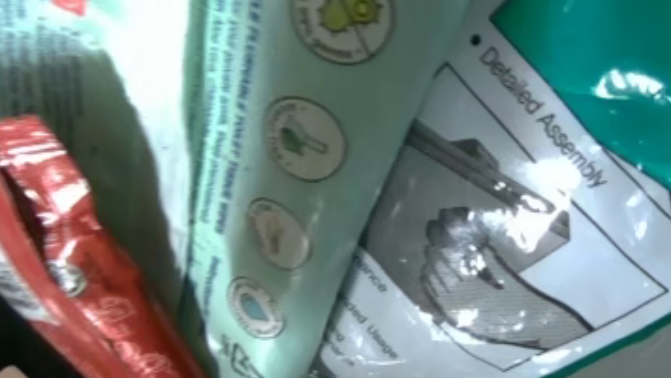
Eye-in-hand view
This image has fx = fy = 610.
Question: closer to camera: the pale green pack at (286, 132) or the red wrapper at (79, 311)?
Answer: the pale green pack

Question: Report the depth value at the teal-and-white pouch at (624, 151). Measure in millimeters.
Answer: 84 mm

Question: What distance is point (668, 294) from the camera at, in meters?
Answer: 0.09 m

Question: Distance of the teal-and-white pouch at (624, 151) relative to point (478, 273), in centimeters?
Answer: 3 cm

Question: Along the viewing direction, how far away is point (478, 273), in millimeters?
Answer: 106 mm

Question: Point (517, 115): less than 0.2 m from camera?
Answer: yes

